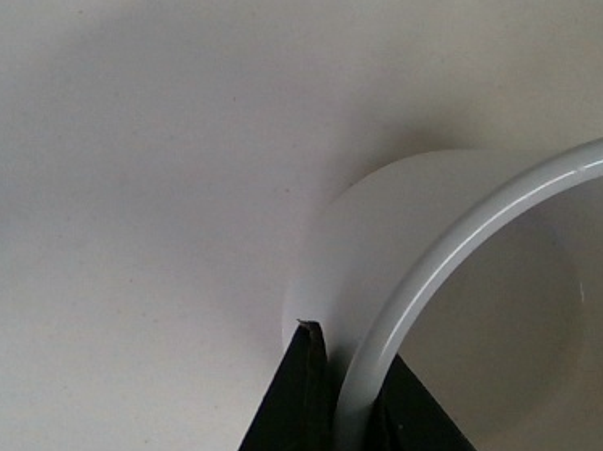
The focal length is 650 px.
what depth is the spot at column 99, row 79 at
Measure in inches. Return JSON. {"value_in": 6.5}
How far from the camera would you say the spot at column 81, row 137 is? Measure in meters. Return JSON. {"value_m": 0.164}
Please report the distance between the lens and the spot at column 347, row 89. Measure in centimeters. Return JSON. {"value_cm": 17.2}
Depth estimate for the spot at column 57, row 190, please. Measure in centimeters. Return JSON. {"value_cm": 16.3}
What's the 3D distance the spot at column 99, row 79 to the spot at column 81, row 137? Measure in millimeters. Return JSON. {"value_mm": 16}
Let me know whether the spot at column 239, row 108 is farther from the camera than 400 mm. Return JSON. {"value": false}
